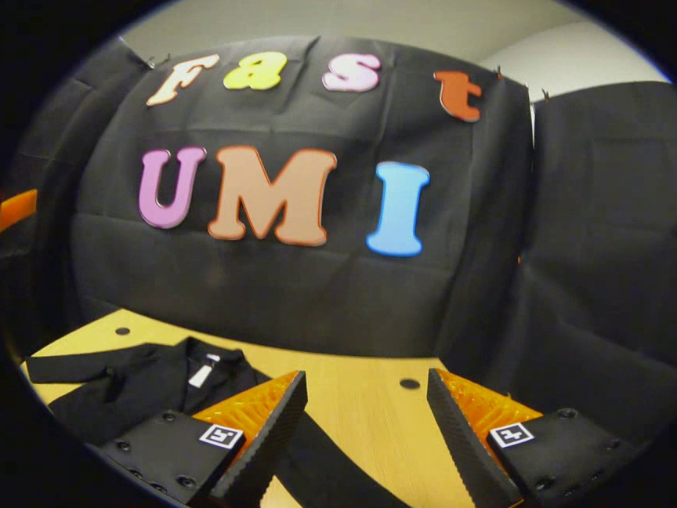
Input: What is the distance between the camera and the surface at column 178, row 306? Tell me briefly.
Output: In camera coordinates, the surface at column 178, row 306 has a depth of 755 mm.
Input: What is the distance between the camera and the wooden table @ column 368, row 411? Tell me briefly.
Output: In camera coordinates, the wooden table @ column 368, row 411 has a depth of 433 mm.
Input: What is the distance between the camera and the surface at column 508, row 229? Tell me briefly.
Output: In camera coordinates, the surface at column 508, row 229 has a depth of 750 mm.
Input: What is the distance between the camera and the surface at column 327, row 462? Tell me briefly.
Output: In camera coordinates, the surface at column 327, row 462 has a depth of 275 mm.
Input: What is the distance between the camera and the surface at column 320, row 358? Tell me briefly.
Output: In camera coordinates, the surface at column 320, row 358 has a depth of 672 mm.
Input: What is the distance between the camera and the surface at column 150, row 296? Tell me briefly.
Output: In camera coordinates, the surface at column 150, row 296 has a depth of 740 mm.
